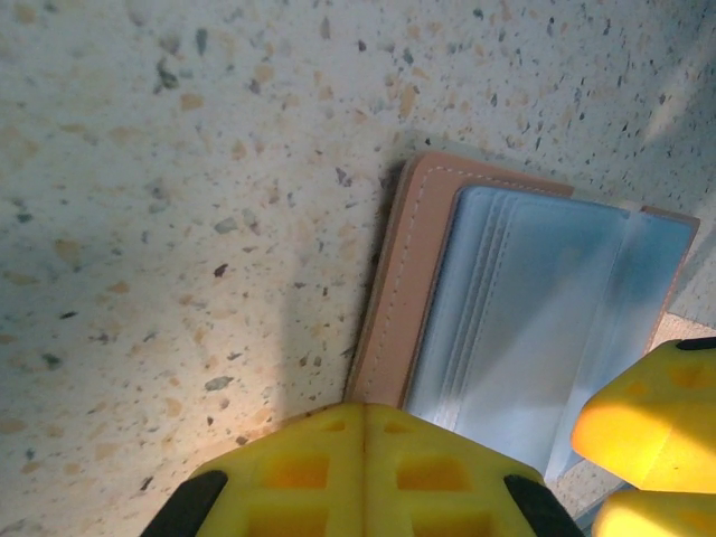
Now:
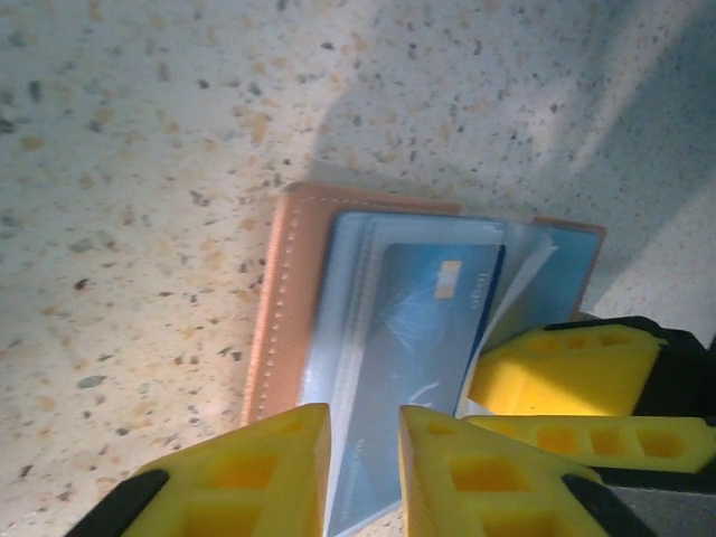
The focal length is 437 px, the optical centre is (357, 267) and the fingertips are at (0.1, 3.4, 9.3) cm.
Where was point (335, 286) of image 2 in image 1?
[455, 269]
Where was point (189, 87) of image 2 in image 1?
[348, 48]
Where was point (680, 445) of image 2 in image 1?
out of view
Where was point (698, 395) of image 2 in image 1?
out of view
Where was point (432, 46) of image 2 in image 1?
[568, 22]
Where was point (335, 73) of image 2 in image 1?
[481, 44]
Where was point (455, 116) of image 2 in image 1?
[579, 102]
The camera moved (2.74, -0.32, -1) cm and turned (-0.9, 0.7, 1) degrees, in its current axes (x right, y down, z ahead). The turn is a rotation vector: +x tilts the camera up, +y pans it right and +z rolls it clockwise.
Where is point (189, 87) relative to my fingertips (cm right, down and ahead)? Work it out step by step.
Same point in image 1: (348, 48)
Lens distortion: small
Corrected for the turn = (348, 48) rotated by (0.9, -0.7, -1) degrees = (339, 39)
Parallax in x = 339 − 189 = 150 px
Pixels from centre = 339 − 357 = -18 px
Depth = (focal length × move right − pixels from centre × move ahead) / parallax = (437 × 2.74 − (-18) × (-1)) / 150 = (1197.38 − 18) / 150 = 1179.38 / 150 = 7.9 cm
Right of the camera = (x − centre x) × depth / focal length = (189 − 357) × 7.9 / 437 = -3.0 cm
Down from the camera = (y − centre y) × depth / focal length = (87 − 267) × 7.9 / 437 = -3.3 cm
Offset = (right, down, depth) − fingertips = (-3.0, -3.3, 7.9) − (0.1, 3.4, 9.3) = (-3.1, -6.7, -1.4) cm
Between the fingers? no
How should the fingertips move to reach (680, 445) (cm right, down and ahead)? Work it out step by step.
Same point in image 1: out of view, so can't triangulate
Depth by eye ≈ 10.4 cm
Right of the camera = (x − centre x) × depth / focal length = (680 − 357) × 10.4 / 437 = 7.7 cm
Down from the camera = (y − centre y) × depth / focal length = (445 − 267) × 10.4 / 437 = 4.2 cm
Offset = (right, down, depth) − fingertips = (7.7, 4.2, 10.4) − (0.1, 3.4, 9.3) = (7.6, 0.8, 1.1) cm
Between the fingers? no
